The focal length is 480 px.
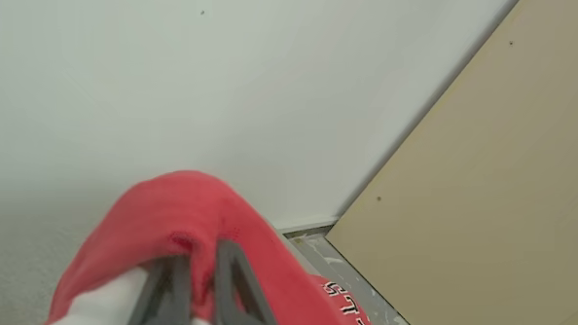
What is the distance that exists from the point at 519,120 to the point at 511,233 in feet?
0.747

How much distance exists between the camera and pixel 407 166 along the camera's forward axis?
121.1cm

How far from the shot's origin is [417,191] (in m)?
1.194

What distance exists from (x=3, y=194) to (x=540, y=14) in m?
1.024

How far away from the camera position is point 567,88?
102.0 centimetres

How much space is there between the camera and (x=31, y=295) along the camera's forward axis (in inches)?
14.21

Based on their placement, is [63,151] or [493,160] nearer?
[63,151]

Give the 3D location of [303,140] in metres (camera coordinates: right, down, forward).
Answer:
(0.028, -0.045, 1.056)

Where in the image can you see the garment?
(182,205)

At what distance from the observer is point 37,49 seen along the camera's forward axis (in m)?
0.505

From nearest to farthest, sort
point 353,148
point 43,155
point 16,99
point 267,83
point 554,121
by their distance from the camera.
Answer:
point 16,99 → point 43,155 → point 267,83 → point 554,121 → point 353,148

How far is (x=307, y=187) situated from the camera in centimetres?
122.0

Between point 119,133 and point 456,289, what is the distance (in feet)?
2.743

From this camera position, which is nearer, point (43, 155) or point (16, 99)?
point (16, 99)

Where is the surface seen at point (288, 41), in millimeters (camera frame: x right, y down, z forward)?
(-4, -196, 827)

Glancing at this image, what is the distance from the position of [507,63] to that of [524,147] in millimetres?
174

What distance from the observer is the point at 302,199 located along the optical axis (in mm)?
1249

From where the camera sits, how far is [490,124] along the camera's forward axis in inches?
43.63
